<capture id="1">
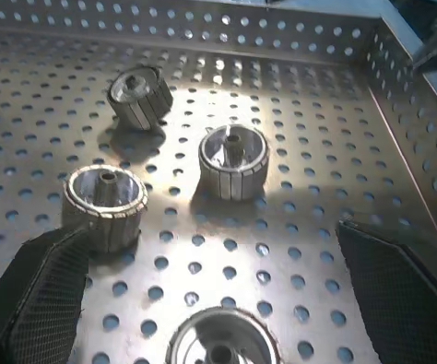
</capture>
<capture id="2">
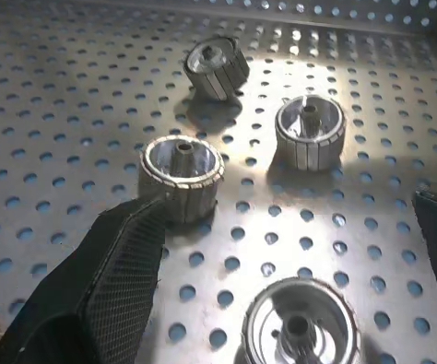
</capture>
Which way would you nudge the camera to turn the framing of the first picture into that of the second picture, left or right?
left
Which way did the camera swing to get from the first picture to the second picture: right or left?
left
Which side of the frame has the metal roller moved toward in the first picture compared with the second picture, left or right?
left
